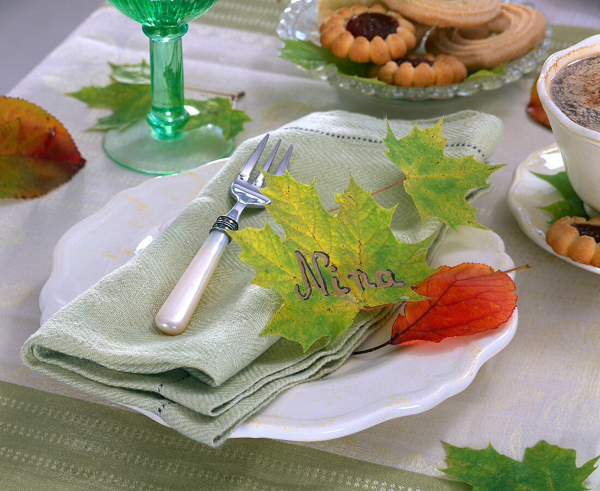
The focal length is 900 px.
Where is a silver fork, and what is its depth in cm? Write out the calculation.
Location: (217, 243)
Edge pixels: (163, 331), (280, 138)
Size in pixels = √((280 − 163)² + (331 − 138)²) = 226 px
True size ≈ 10.0 cm
Distance from the camera = focal length × true size ÷ size in pixels = 900 × 10.0 ÷ 226 = 39.8 cm
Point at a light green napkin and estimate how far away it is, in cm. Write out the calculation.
Location: (231, 305)
Edge pixels: (90, 392), (472, 111)
Size in pixels = √((472 − 90)² + (392 − 111)²) = 474 px
True size ≈ 20.0 cm
Distance from the camera = focal length × true size ÷ size in pixels = 900 × 20.0 ÷ 474 = 38.0 cm
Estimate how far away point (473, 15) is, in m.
0.562
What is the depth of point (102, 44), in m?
0.620
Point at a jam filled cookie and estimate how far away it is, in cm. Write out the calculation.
Location: (420, 71)
Edge pixels: (369, 73), (466, 70)
Size in pixels = √((466 − 369)² + (73 − 70)²) = 97 px
True size ≈ 5.8 cm
Distance from the camera = focal length × true size ÷ size in pixels = 900 × 5.8 ÷ 97 = 53.8 cm
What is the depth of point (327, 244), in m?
0.384
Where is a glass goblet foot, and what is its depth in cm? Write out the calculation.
Location: (165, 150)
Edge pixels: (105, 149), (232, 148)
Size in pixels = √((232 − 105)² + (149 − 148)²) = 127 px
True size ≈ 7.6 cm
Distance from the camera = focal length × true size ÷ size in pixels = 900 × 7.6 ÷ 127 = 53.9 cm
